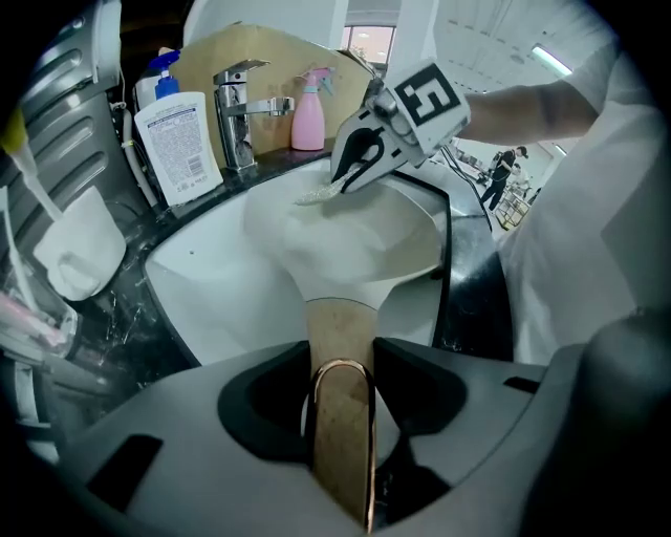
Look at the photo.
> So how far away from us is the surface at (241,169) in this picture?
roughly 9.3 in
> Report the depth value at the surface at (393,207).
roughly 11.7 in
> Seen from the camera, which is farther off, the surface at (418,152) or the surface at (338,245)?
the surface at (338,245)
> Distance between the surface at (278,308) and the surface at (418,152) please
roughly 10.0 in
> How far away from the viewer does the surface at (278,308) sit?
roughly 7.0 in
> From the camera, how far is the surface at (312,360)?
roughly 3.9 in
